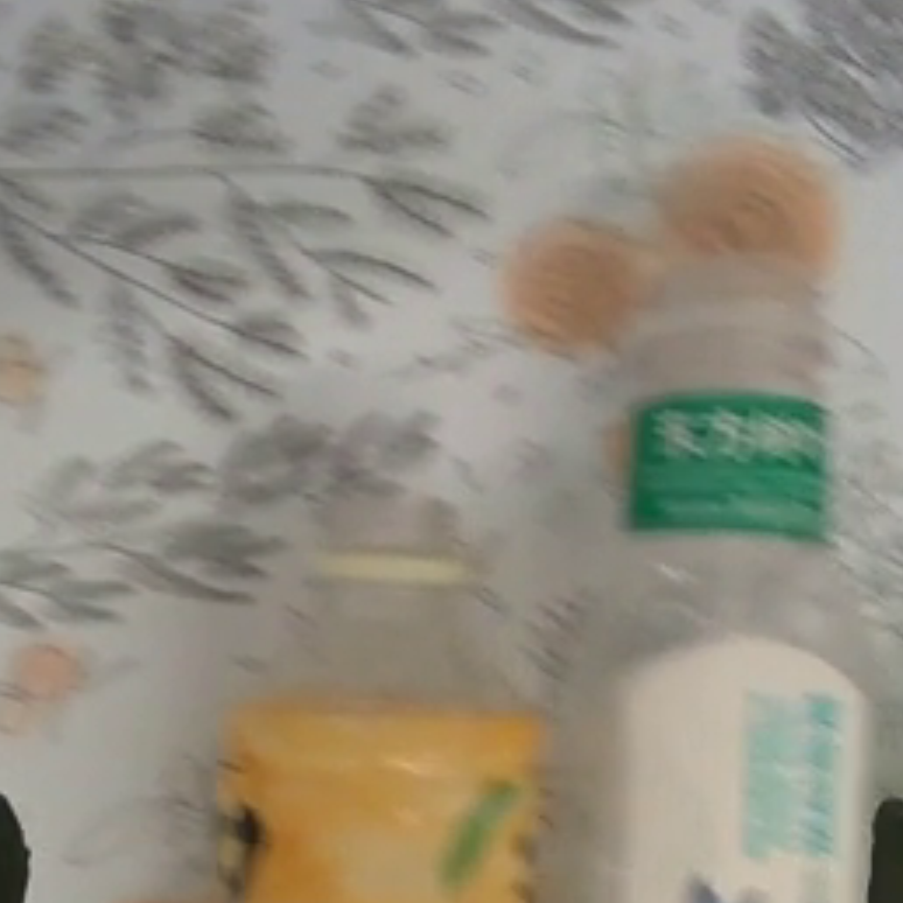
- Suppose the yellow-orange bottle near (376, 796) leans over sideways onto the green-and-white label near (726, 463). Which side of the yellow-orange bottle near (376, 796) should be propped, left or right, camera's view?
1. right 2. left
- 1. right
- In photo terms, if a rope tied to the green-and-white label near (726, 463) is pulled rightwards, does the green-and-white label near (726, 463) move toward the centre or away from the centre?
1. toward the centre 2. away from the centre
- 2. away from the centre
